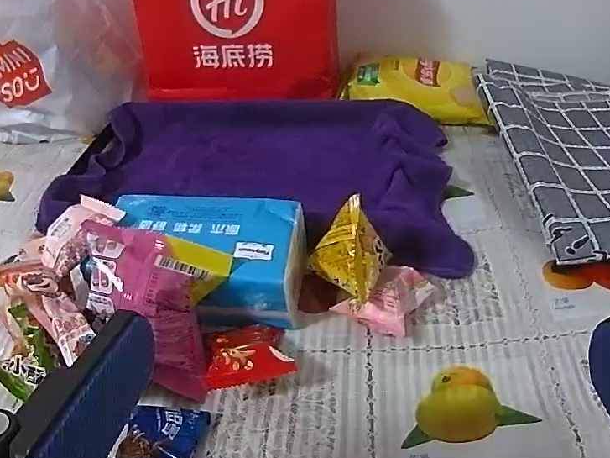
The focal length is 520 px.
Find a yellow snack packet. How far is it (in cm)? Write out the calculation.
Position in the image: (349, 255)
Edge pixels: (328, 230), (383, 266)
Size in pixels = √((383 − 328)² + (266 − 230)²) = 66 px
Actual size ≈ 4.5 cm
Distance = focal length × actual size ÷ size in pixels = 520 × 4.5 ÷ 66 = 35.5 cm
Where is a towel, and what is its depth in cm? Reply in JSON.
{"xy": [311, 152], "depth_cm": 54.1}
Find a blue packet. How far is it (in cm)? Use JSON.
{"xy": [158, 440], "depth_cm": 24.6}
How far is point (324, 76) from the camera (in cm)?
56.4
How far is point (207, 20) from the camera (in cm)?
53.2
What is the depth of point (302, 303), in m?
0.37
